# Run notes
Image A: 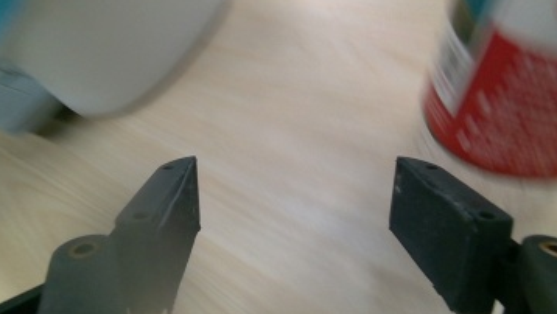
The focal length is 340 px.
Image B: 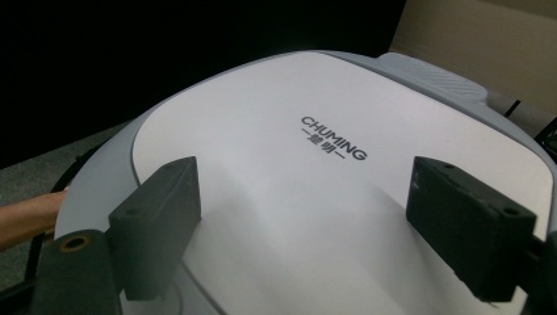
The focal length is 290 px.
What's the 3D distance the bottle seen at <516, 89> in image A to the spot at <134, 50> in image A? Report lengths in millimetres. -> Around 197 mm.
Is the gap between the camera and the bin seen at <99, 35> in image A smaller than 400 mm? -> Yes.
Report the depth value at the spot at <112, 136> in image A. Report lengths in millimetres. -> Around 219 mm.
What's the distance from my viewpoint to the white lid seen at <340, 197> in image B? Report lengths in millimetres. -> Around 116 mm.
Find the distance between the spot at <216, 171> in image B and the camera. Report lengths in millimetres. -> Around 128 mm.
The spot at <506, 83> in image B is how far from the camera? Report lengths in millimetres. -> Around 1301 mm.
